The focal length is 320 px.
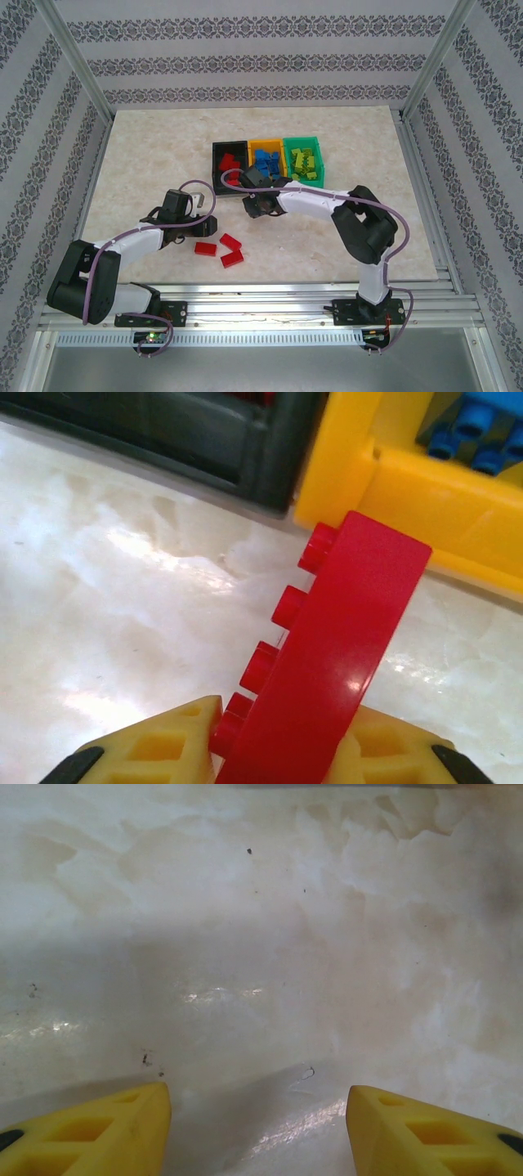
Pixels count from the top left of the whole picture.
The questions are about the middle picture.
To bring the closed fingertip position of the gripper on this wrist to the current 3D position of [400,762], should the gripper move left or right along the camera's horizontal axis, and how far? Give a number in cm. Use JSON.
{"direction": "right", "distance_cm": 2.5}

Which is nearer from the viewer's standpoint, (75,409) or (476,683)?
(75,409)

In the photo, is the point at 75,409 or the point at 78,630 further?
the point at 78,630

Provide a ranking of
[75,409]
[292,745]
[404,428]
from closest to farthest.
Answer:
[292,745], [75,409], [404,428]

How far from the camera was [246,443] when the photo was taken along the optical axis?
7.9 cm

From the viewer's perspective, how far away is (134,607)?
0.126 m

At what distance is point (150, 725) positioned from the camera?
72 mm

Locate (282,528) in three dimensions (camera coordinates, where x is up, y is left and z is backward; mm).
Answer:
(24, -8, -123)

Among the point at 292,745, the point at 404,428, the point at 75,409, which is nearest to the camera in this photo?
the point at 292,745

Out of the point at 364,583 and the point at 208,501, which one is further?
the point at 208,501

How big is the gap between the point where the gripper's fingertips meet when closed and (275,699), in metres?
0.029

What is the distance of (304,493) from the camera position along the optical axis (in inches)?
3.22

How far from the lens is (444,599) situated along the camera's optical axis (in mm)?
121

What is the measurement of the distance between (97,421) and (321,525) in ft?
0.227

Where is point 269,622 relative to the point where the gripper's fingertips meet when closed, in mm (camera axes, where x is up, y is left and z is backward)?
(23, -3, -30)

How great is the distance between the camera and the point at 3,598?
128mm

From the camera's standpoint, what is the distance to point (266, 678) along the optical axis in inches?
2.70

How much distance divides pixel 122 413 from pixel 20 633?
0.323 feet

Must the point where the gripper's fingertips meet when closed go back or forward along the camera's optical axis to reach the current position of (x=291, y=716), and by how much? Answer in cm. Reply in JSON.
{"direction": "back", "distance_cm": 2.6}

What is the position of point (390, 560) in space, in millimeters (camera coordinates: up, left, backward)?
(7, -27, -67)

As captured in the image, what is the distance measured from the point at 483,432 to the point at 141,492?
4.54 inches

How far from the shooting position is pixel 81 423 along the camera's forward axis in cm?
9.0

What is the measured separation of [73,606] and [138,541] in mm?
37

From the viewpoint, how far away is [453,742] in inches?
4.76

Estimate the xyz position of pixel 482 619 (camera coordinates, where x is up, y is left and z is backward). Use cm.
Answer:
(-1.1, -8.3, -12.0)

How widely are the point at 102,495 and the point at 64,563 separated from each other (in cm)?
3.1
